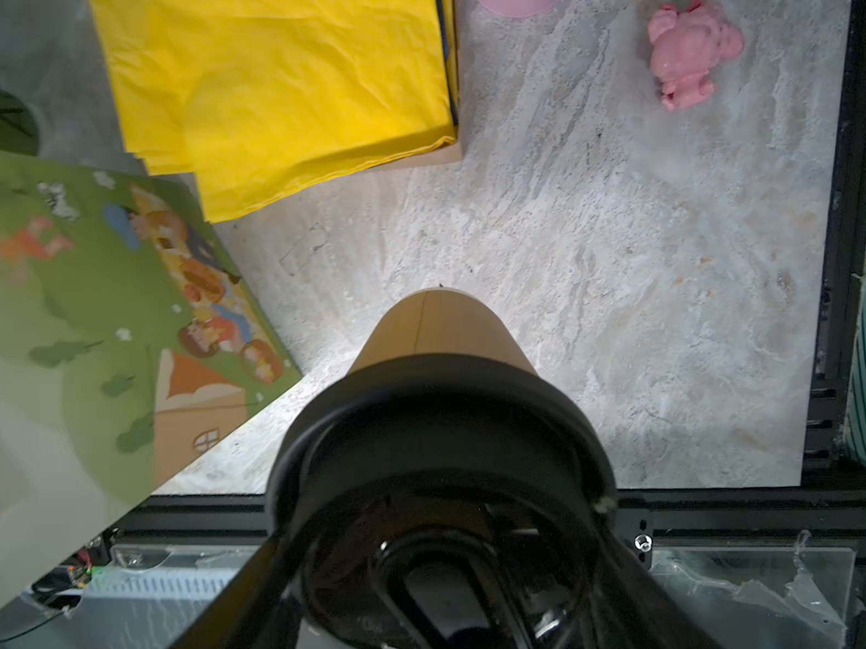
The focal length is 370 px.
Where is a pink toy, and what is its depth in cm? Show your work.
Pixel: (695, 39)
Opposite edges: (651, 60), (743, 45)
Span in pixels = sqrt((743 - 651)^2 + (60 - 45)^2) = 93 px
Real span ≈ 6.8 cm
Distance from the camera = focal length * real span / span in pixels = 370 * 6.8 / 93 = 27.1 cm
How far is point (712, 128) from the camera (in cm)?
30.4
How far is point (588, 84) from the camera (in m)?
0.31
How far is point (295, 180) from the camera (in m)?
0.27
